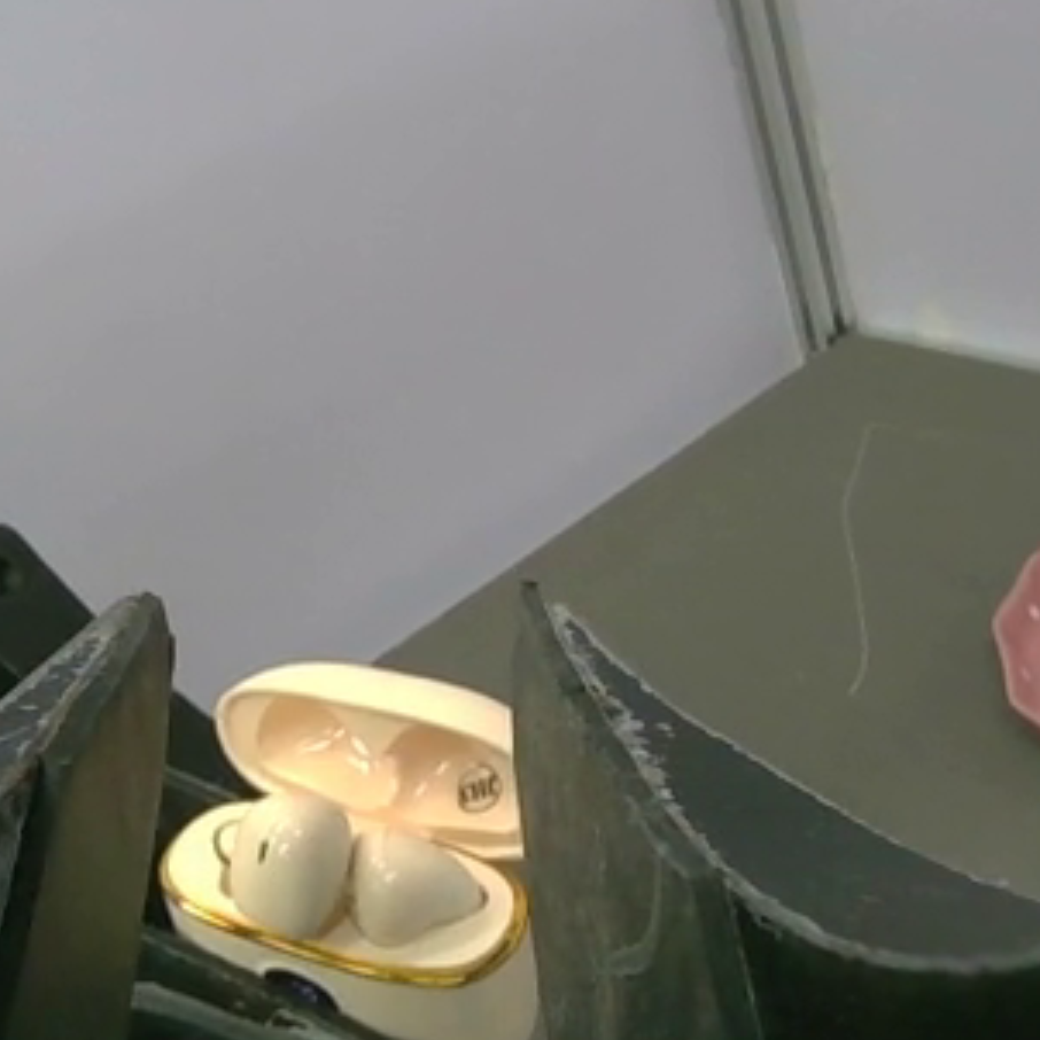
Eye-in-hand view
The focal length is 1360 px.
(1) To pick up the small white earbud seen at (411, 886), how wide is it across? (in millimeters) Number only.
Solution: 14
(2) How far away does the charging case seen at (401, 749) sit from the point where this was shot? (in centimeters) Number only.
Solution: 18.9
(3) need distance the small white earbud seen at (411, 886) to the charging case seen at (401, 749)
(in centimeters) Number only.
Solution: 2.2
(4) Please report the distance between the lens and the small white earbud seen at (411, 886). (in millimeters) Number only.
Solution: 173
